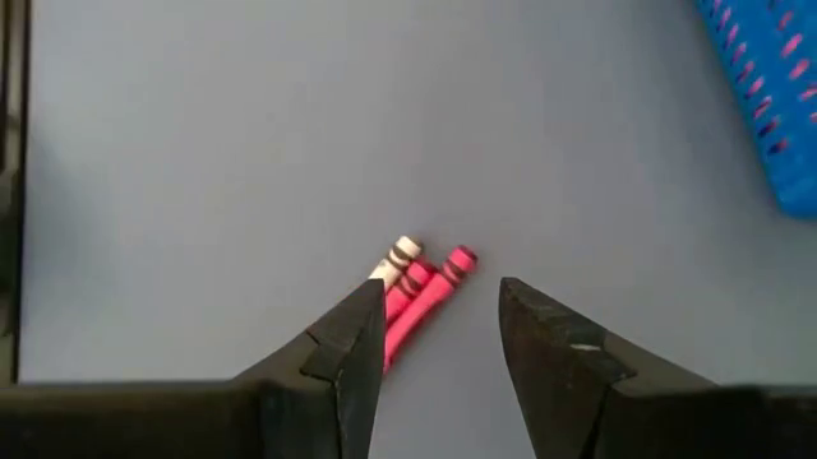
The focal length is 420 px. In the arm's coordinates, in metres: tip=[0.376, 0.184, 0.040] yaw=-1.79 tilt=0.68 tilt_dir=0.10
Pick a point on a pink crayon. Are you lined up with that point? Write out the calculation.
Pink crayon: at (461, 263)
Where the gripper would land if it went straight down: (464, 310)
Gap right in the picture ≈ 0.001 m
Gap up in the picture ≈ 0.016 m
Picture right, in the arm's axes = (cos(yaw), sin(yaw)) = (cos(-1.79), sin(-1.79)) = (-0.217, -0.976)
Picture up, in the arm's axes = (-sin(yaw), cos(yaw)) = (0.976, -0.217)
Move = gap right * picture right + gap up * picture up = 0.001 * (-0.217, -0.976) + 0.016 * (0.976, -0.217) = (0.015, -0.004) m
New position = tip + move = (0.376, 0.184) + (0.015, -0.004) = (0.391, 0.180) m
Length of the move = sqrt(0.015^2 + (-0.004)^2) = 0.016 m
Lined up (within 0.02 m)? 0.016 < 0.02, so yes
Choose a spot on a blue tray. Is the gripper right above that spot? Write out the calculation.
Blue tray: at (761, 29)
Where the gripper would land if it went straight down: (464, 310)
Gap right in the picture ≈ 0.095 m
Gap up in the picture ≈ 0.081 m
Picture right, in the arm's axes = (cos(yaw), sin(yaw)) = (cos(-1.79), sin(-1.79)) = (-0.217, -0.976)
Picture up, in the arm's axes = (-sin(yaw), cos(yaw)) = (0.976, -0.217)
Move = gap right * picture right + gap up * picture up = 0.095 * (-0.217, -0.976) + 0.081 * (0.976, -0.217) = (0.058, -0.110) m
New position = tip + move = (0.376, 0.184) + (0.058, -0.110) = (0.434, 0.074) m
Length of the move = sqrt(0.058^2 + (-0.110)^2) = 0.124 m
Lined up (within 0.02 m)? 0.124 >= 0.02, so no
